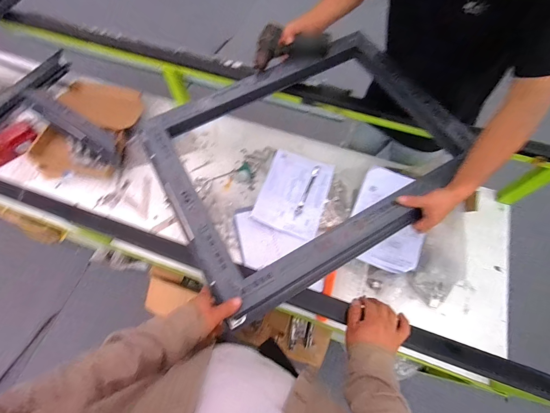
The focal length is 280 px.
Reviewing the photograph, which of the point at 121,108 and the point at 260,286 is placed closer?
the point at 260,286

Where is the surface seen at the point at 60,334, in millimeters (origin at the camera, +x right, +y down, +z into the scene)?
(-1038, 619, 1362)

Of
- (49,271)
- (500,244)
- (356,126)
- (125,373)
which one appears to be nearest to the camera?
(125,373)

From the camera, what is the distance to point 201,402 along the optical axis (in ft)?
0.94

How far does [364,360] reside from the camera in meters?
0.48

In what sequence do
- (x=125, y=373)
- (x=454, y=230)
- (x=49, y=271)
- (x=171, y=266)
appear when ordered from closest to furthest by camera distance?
(x=125, y=373) → (x=454, y=230) → (x=171, y=266) → (x=49, y=271)

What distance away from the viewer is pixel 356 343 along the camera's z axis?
1.685ft

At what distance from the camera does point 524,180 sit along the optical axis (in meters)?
0.83

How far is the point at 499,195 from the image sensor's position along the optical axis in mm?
913

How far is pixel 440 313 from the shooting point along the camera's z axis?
81.7cm

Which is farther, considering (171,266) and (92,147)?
(171,266)

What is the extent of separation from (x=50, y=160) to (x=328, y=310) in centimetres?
102.8

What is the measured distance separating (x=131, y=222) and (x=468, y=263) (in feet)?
3.68

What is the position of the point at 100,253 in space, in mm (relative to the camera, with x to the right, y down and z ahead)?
(-733, 198, 1183)

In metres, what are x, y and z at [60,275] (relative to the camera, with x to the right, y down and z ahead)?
(-1.090, 0.351, 1.426)

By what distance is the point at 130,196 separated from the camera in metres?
0.95

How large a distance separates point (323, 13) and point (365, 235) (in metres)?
0.61

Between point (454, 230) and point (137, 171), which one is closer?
point (454, 230)

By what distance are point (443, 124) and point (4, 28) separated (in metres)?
1.66

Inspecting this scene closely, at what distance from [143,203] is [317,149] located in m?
0.63

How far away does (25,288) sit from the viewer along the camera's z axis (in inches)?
58.30

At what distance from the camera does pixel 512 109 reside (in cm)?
53.7

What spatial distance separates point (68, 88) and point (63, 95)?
73 millimetres
